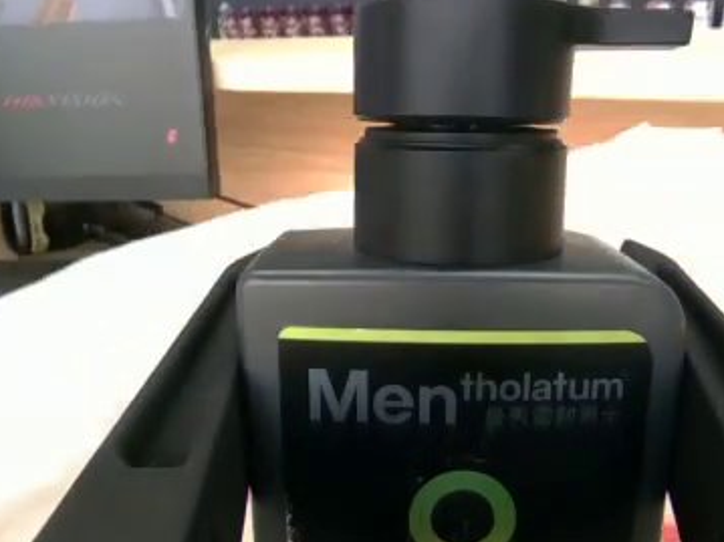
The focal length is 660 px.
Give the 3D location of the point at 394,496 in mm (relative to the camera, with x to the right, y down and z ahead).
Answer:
(5, 31, 88)

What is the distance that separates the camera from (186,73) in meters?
0.372

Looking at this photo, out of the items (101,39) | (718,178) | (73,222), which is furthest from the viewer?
(73,222)

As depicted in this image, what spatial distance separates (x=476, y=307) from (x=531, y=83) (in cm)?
2.9

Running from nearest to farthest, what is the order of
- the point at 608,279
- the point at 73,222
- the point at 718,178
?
the point at 608,279 < the point at 718,178 < the point at 73,222

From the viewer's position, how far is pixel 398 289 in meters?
0.083

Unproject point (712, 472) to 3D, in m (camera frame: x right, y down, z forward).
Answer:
(0.044, 0.026, 0.079)

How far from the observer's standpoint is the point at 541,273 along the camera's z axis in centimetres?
8.2

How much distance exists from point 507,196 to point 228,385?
1.76 inches

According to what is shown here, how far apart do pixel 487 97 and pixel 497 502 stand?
5.3cm

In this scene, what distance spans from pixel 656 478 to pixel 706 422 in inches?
0.45

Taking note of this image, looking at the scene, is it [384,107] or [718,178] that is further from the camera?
[718,178]

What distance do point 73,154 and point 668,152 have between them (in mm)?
328

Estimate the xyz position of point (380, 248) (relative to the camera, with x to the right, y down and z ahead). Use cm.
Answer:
(0.3, -0.3, 9.1)

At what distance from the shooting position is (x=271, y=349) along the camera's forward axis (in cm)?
8.6

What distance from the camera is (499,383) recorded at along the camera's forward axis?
83mm

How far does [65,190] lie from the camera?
1.312 feet

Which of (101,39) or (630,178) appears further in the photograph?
(101,39)

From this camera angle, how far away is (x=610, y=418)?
0.084 metres

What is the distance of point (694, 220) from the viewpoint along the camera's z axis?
0.199m

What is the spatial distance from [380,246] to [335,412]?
0.92 inches

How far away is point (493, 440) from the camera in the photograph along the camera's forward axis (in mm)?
85
